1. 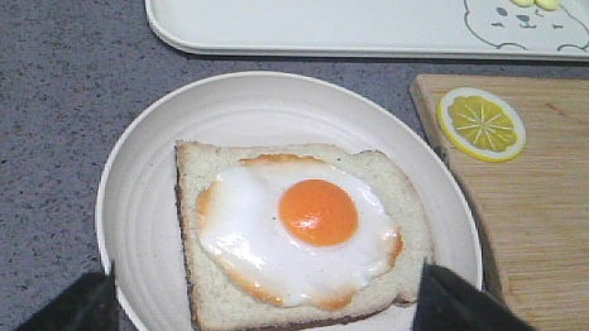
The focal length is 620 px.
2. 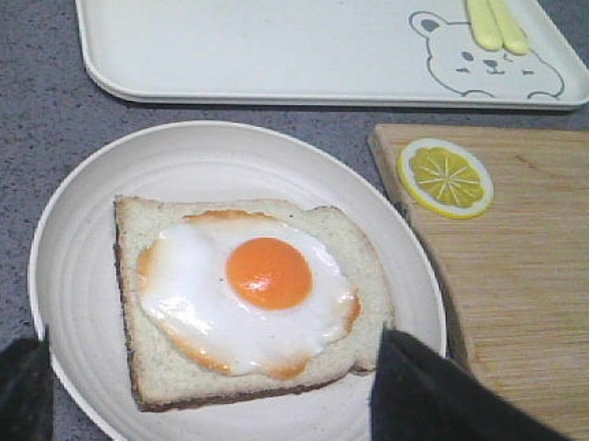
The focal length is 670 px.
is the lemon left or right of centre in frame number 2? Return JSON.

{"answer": "right"}

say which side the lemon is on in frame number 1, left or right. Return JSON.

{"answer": "right"}

